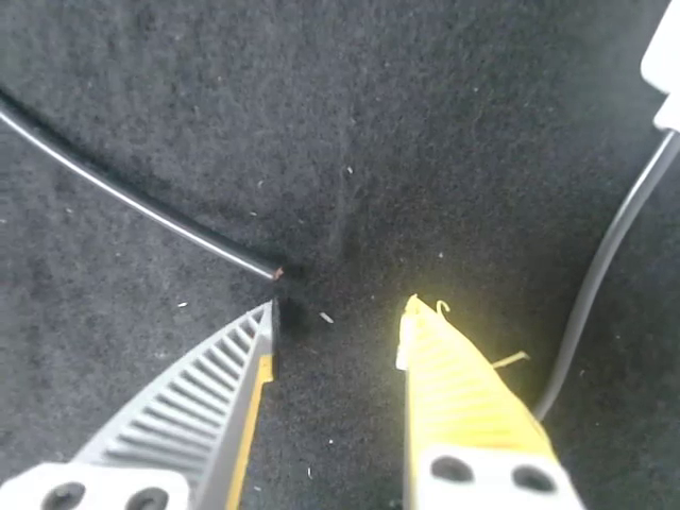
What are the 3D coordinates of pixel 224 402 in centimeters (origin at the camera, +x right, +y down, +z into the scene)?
(-1.8, 2.8, 8.6)

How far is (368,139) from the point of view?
4.48 inches

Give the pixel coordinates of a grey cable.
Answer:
(601, 264)

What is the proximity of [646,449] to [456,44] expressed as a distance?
126mm

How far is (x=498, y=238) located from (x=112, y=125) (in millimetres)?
96

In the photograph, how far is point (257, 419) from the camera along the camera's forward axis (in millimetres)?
130

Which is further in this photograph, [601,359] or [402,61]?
[601,359]

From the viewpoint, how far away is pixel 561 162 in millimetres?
118

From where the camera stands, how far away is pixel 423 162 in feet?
0.380

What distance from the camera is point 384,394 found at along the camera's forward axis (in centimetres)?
13.0

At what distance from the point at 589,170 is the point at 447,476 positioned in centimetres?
8.5

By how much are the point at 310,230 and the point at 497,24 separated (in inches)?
2.48

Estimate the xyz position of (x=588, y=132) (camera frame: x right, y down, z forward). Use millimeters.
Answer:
(62, -28, 116)

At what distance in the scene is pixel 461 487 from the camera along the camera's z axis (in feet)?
0.220

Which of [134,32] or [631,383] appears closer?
[134,32]

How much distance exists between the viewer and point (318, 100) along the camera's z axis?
11.1 centimetres

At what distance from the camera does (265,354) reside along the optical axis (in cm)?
10.6

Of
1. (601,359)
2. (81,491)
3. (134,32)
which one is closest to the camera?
(81,491)
